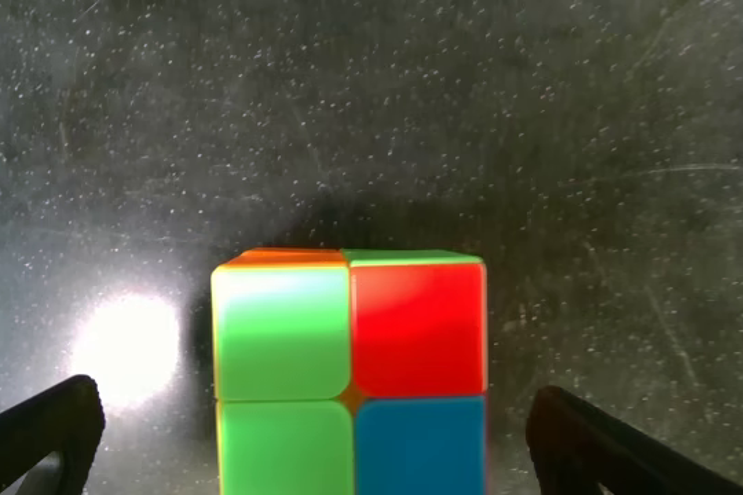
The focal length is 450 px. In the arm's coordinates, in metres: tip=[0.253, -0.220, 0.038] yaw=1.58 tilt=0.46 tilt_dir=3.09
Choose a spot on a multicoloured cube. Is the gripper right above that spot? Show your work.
Multicoloured cube: at (350, 325)
Where the gripper would land: (316, 390)
Error right in the image: about 0.006 m
Error up in the image: about 0.017 m
Image right, in the arm's axes = (cos(yaw), sin(yaw)) = (cos(1.58), sin(1.58)) = (-0.009, 1.000)
Image up, in the arm's axes = (-sin(yaw), cos(yaw)) = (-1.000, -0.009)
Move = error right * image right + error up * image up = 0.006 * (-0.009, 1.000) + 0.017 * (-1.000, -0.009) = (-0.017, 0.006) m
New position = tip + move = (0.253, -0.220) + (-0.017, 0.006) = (0.236, -0.214) m
Distance to move = sqrt((-0.017)^2 + 0.006^2) = 0.018 m
Lined up (within 0.02 m)? 0.018 < 0.02, so yes
